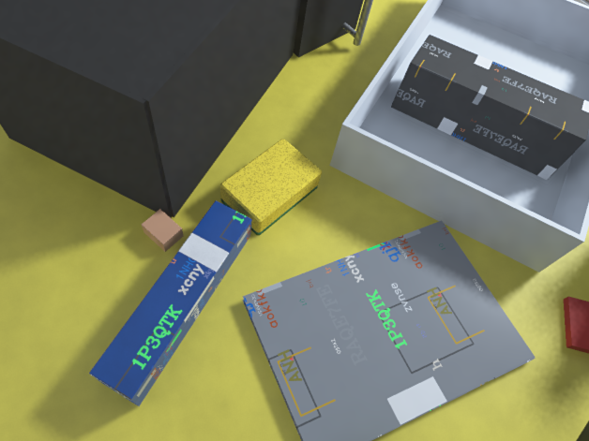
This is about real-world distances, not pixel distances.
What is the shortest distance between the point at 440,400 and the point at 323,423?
11.1 centimetres

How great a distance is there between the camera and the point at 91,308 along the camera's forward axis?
44.6 centimetres

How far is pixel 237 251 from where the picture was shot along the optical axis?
48.2 cm

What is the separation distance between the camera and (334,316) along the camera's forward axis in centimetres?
46.1

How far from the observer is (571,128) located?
1.738ft

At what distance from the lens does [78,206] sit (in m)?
0.498

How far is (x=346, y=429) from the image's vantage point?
0.412 m

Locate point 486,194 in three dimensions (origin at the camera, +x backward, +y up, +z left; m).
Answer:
(-0.476, 0.026, -0.191)

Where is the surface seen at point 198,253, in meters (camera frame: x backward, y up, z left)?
(-0.445, -0.032, 0.093)

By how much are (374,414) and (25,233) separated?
0.392 metres

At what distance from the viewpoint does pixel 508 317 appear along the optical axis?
495 millimetres

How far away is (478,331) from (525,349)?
4.6 cm

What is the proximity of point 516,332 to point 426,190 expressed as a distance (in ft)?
0.551

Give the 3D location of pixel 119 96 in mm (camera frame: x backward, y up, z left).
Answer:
(-356, 97, 137)

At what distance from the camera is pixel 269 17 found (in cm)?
50.7

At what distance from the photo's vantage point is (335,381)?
430 mm
